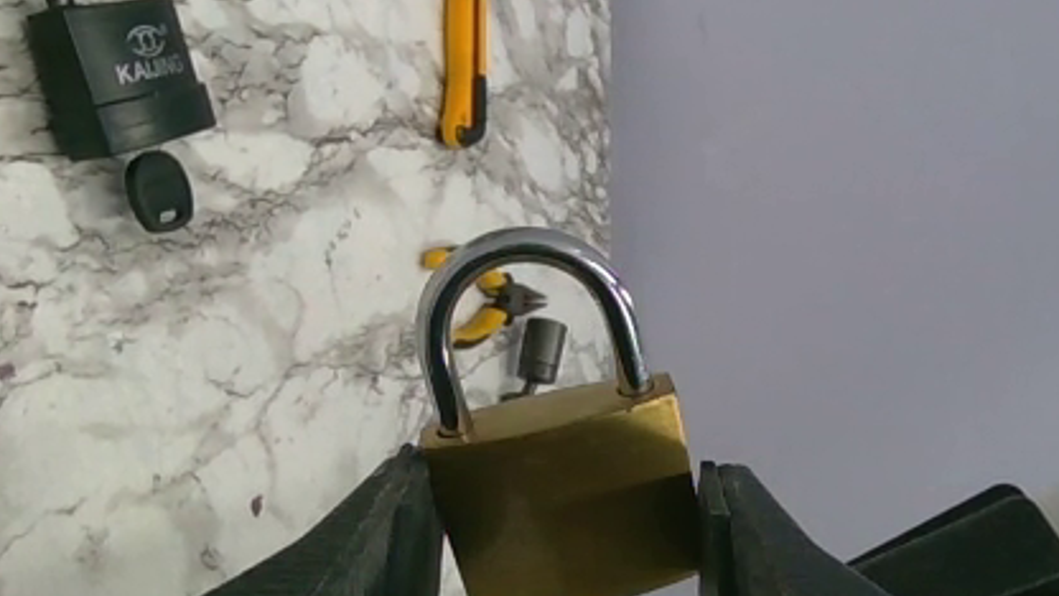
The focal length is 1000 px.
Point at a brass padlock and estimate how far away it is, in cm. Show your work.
Pixel: (566, 503)
Edge pixels: (422, 450), (672, 387)
Size in the image = √((672 − 422)² + (450 − 387)²) = 258 px
Actual size ≈ 3.6 cm
Distance from the camera = focal length × actual size / size in the image = 1000 × 3.6 / 258 = 14.0 cm
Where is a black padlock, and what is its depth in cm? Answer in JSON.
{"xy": [126, 90], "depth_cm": 32.8}
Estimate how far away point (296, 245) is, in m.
0.455
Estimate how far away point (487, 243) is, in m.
0.127
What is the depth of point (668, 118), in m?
0.858
